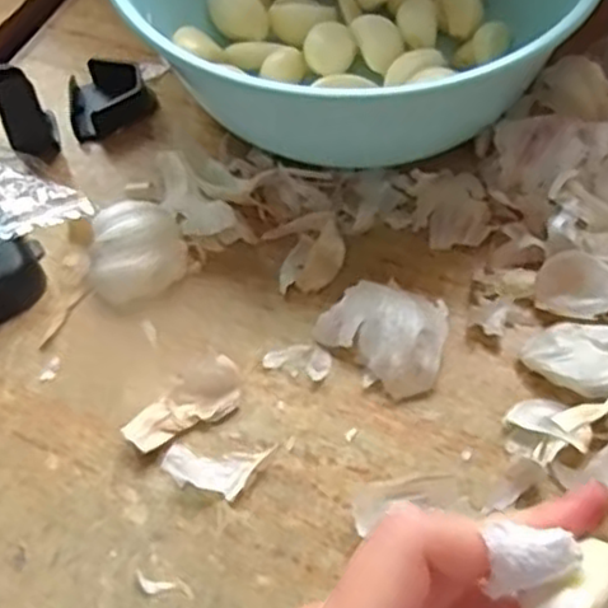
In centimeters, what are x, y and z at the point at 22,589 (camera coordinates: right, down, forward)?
(-8.9, 9.0, 28.0)

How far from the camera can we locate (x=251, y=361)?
12.41 inches

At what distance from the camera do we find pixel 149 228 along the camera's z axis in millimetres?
322

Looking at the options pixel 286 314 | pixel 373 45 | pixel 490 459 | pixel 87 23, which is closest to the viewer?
pixel 490 459

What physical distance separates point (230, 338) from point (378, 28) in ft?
0.502

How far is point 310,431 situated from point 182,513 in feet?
0.167

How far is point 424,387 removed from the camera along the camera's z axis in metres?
0.301

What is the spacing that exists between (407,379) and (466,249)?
2.51 inches

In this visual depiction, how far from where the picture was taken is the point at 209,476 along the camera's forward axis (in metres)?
0.294

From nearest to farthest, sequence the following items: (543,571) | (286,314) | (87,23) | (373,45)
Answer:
(543,571), (286,314), (373,45), (87,23)

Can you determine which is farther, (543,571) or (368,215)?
(368,215)

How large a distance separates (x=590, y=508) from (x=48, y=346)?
0.201 metres

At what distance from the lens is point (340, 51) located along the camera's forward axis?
0.364m

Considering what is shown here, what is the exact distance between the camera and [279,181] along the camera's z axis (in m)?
0.339

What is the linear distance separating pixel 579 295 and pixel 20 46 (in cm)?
27.9

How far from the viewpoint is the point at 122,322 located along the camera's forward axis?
330 millimetres

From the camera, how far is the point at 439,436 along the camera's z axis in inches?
11.73

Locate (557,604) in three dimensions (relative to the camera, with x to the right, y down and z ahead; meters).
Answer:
(0.061, 0.072, 0.206)

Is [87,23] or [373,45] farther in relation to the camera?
[87,23]

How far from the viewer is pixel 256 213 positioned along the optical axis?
34.6 cm

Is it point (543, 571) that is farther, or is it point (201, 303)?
point (201, 303)

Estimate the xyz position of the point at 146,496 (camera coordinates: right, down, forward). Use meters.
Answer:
(-0.053, 0.065, 0.294)

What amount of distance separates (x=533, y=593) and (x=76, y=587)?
146 millimetres
